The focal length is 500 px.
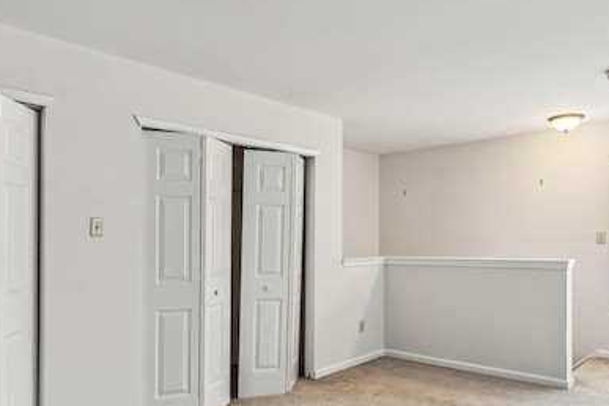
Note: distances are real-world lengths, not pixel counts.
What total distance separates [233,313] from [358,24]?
2874 mm

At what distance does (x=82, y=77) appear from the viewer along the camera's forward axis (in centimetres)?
313

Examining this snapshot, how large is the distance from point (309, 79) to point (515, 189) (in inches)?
113

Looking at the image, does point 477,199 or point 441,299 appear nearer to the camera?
point 441,299

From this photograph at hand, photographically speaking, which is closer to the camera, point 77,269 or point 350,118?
point 77,269

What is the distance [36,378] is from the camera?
2910 millimetres

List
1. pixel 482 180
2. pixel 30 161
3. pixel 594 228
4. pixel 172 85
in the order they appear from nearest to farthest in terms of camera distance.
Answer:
pixel 30 161, pixel 172 85, pixel 594 228, pixel 482 180

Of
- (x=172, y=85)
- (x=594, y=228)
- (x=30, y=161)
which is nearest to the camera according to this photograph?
(x=30, y=161)

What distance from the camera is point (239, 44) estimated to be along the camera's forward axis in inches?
118

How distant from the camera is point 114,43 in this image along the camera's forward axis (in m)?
3.05

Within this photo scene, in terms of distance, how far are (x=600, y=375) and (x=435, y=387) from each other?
4.99 ft

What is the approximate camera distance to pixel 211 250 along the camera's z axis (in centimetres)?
360

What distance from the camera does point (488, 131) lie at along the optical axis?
198 inches

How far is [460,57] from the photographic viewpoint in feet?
9.87

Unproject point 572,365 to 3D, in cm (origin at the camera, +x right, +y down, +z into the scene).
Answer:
(236, 144, 403)

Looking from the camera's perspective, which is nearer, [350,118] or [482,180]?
[350,118]

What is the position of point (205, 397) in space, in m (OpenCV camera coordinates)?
(-0.66, 1.33, 3.46)

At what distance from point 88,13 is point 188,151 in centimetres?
104

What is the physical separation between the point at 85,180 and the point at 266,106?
1.51m

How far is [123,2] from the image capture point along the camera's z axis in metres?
2.53

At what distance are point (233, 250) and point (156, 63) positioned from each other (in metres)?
1.85

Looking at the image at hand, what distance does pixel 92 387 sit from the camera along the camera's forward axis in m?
3.06

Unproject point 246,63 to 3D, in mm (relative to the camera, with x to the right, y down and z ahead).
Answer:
(-349, -879, 3291)
